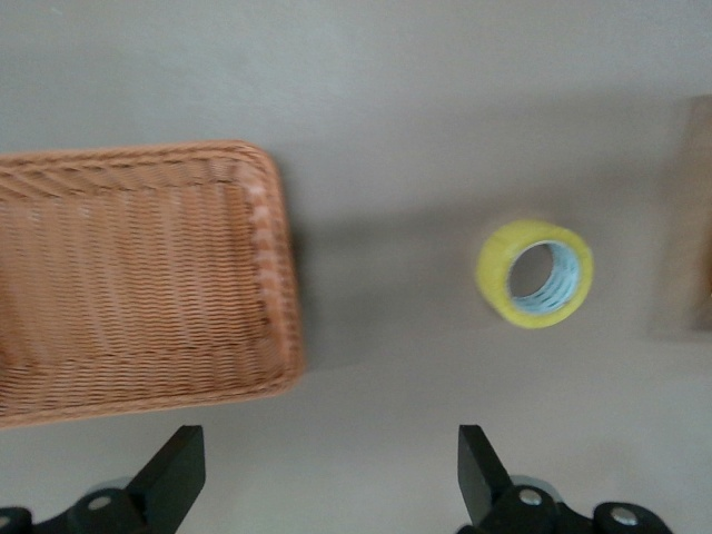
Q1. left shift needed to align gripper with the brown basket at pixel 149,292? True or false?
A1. true

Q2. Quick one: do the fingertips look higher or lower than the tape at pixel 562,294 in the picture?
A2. lower

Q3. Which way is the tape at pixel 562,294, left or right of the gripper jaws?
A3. right

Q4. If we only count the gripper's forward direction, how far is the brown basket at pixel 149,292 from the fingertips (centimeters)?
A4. 28 cm

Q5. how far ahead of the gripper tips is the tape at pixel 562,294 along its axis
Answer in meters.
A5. 0.30 m

